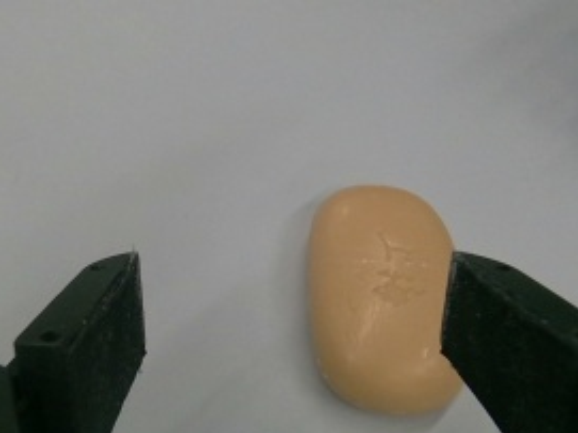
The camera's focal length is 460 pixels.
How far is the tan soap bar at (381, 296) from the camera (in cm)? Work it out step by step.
Actual size ≈ 8.7 cm
Opposite edges: (375, 185), (389, 413)
Size in the image = √((389 − 375)² + (413 − 185)²) = 228 px
Distance = focal length × actual size / size in the image = 460 × 8.7 / 228 = 17.6 cm
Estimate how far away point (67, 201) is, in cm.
20.4
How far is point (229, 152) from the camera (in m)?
0.222
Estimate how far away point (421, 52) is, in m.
0.269
